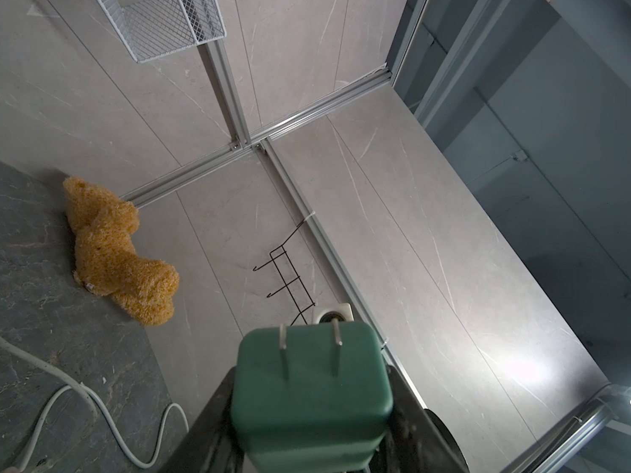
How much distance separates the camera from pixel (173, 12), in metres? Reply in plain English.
Pixel (173, 12) sits 0.398 m from the camera.

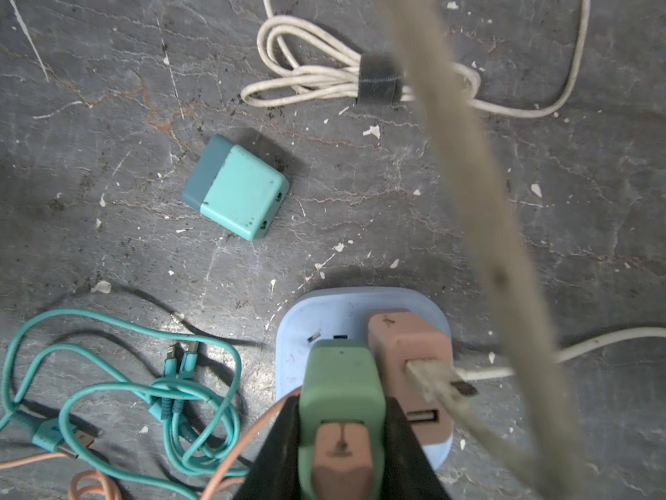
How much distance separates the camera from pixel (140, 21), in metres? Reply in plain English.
Pixel (140, 21) sits 0.182 m from the camera.

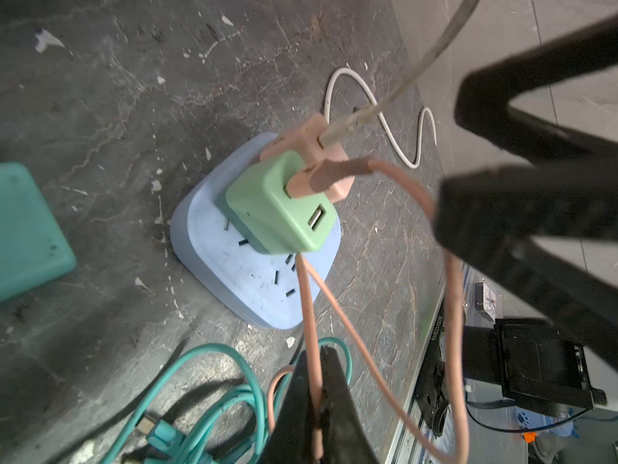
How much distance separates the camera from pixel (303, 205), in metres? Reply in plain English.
Pixel (303, 205) sits 0.107 m from the camera.

